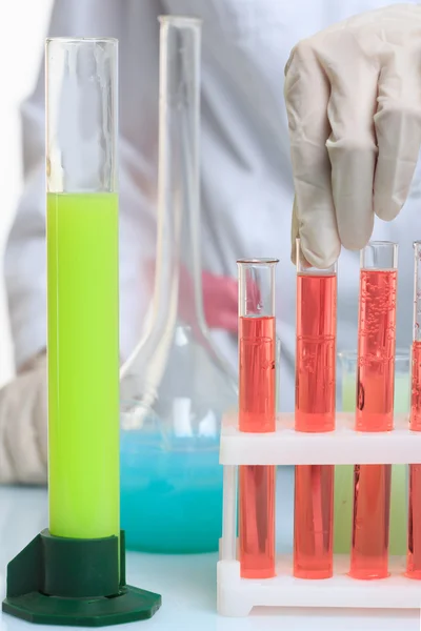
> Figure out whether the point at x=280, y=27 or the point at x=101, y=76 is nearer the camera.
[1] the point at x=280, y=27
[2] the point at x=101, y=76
[2]
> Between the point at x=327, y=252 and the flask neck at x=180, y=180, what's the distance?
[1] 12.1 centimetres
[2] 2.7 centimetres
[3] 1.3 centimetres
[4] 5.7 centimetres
[1]
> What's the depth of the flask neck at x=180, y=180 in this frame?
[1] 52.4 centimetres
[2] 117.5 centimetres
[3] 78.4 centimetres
[3]
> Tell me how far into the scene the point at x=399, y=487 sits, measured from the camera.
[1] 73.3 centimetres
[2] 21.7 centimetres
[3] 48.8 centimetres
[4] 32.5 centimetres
[1]
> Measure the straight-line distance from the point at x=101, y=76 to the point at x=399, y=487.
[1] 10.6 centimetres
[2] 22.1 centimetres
[2]
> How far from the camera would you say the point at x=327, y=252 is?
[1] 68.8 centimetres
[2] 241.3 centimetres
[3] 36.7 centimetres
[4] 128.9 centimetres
[1]
